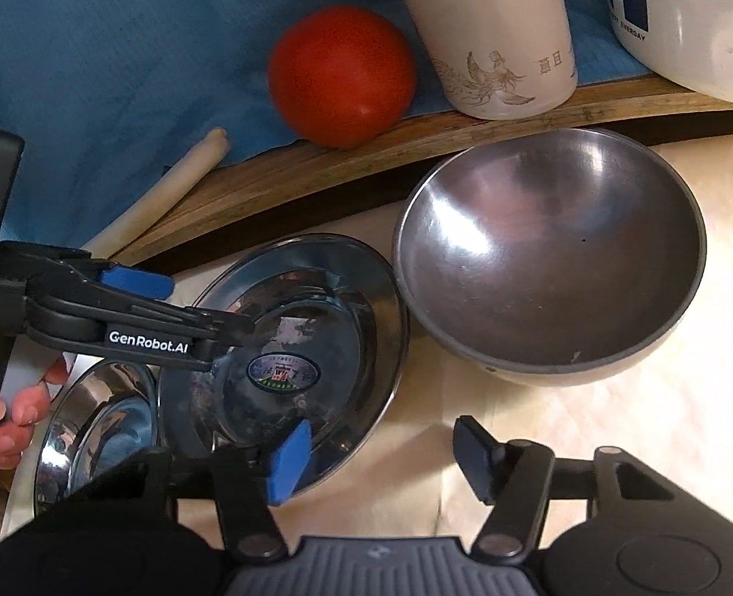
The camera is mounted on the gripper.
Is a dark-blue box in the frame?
No
Give the pixel coordinates of a steel bowl.
x=550, y=258
How far does the camera sit from pixel x=516, y=124?
161 millimeters
